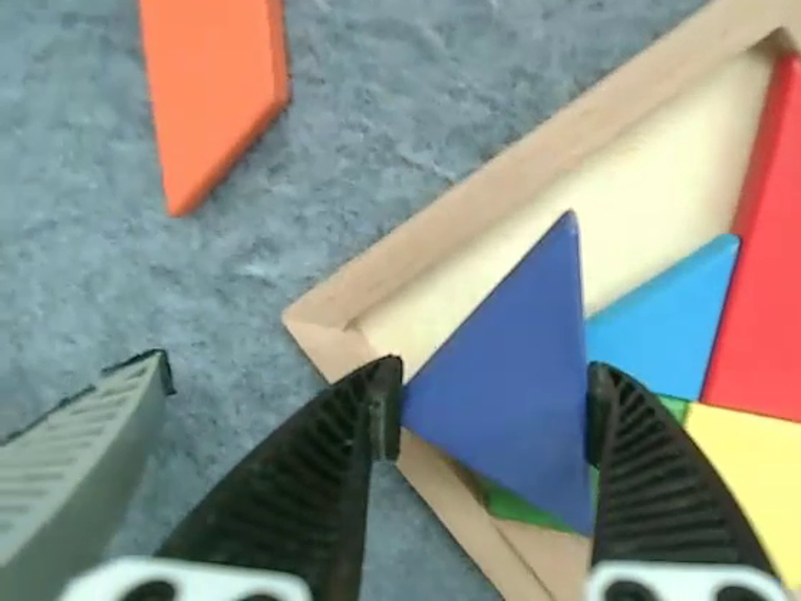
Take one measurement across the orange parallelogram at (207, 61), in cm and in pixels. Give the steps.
Physical size ≈ 2.6 cm
Edges: (147, 67), (284, 55)
Apparent size = √((284 - 147)² + (67 - 55)²) = 138 px
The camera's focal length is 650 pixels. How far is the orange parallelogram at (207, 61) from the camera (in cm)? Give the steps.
Depth = focal length · physical size / apparent size = 650 · 2.6 / 138 = 12.2 cm
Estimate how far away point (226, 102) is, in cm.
12.5
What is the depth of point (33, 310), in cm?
15.1
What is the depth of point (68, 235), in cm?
14.6
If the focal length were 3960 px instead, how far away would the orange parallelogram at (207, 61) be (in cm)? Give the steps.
Depth = focal length · physical size / apparent size = 3960 · 2.6 / 138 = 74.6 cm
